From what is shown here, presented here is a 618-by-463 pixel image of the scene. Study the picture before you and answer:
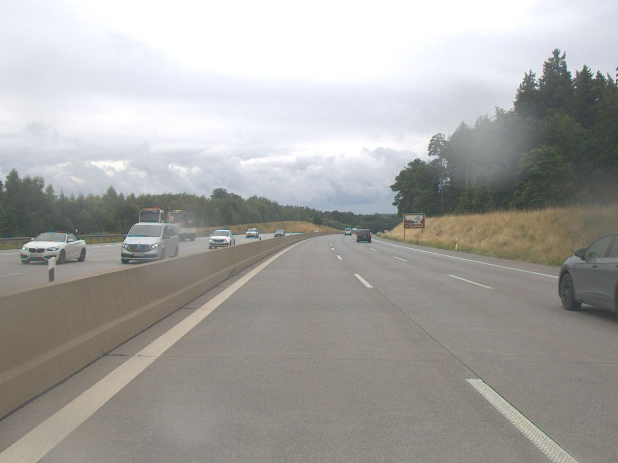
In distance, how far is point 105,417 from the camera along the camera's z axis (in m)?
5.64

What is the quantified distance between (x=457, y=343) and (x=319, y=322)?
264cm

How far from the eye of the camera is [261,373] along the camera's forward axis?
744 cm

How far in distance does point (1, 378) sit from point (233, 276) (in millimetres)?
16394

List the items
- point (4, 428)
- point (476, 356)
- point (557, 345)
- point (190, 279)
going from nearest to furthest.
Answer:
point (4, 428) < point (476, 356) < point (557, 345) < point (190, 279)

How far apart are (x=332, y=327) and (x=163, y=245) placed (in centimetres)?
2417

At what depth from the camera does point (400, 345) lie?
940cm

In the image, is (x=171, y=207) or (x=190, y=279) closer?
(x=190, y=279)

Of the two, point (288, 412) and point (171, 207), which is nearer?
point (288, 412)

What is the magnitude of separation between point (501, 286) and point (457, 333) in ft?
31.3

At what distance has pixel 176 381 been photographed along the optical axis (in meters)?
6.94

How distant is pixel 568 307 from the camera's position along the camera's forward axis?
14.4 m

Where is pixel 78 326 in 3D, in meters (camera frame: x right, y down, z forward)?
(-2.52, 0.99, 7.56)

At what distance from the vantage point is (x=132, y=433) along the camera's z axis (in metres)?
5.24

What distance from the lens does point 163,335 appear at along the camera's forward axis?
9825 millimetres

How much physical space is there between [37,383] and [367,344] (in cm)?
452

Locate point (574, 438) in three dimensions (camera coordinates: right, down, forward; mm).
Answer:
(2010, 1497, 5144)

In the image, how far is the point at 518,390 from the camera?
6737 mm

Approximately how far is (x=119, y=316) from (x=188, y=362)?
1.75m

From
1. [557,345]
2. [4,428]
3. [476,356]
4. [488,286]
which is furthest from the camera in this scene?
[488,286]

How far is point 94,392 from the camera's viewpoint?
645 centimetres

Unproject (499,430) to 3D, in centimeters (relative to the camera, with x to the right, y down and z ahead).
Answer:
(150, 150, 539)

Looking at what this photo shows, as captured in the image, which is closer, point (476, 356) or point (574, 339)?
point (476, 356)
